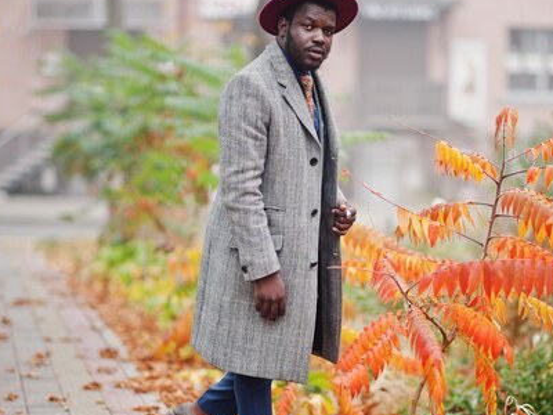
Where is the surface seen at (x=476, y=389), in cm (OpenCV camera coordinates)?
(117, 107, 601)

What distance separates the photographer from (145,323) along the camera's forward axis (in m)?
9.28

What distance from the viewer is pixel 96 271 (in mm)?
12965

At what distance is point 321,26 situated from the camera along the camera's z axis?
4260mm

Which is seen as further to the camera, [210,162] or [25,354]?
[210,162]

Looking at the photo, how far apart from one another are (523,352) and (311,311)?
255cm

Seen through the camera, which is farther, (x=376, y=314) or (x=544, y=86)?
(x=544, y=86)

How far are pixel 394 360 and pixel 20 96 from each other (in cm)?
3283

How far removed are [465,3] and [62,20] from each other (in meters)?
13.8

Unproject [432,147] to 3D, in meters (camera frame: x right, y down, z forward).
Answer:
(5.39, -2.09, 35.67)

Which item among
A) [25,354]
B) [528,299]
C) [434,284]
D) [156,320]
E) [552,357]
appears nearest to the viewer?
[434,284]

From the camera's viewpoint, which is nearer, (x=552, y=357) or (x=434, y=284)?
(x=434, y=284)

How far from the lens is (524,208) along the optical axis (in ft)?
12.1

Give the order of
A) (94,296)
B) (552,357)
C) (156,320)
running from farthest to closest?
(94,296), (156,320), (552,357)

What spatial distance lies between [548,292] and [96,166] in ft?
31.4

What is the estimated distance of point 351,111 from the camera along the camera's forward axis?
114ft

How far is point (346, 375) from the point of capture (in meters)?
4.03

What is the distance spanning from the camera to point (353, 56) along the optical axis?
1400 inches

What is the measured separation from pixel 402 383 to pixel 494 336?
2956 millimetres

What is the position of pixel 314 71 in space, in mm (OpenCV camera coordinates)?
(163, -582, 4418)

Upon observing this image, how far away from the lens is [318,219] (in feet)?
14.2

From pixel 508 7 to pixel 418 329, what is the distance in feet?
111

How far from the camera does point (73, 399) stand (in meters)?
6.10
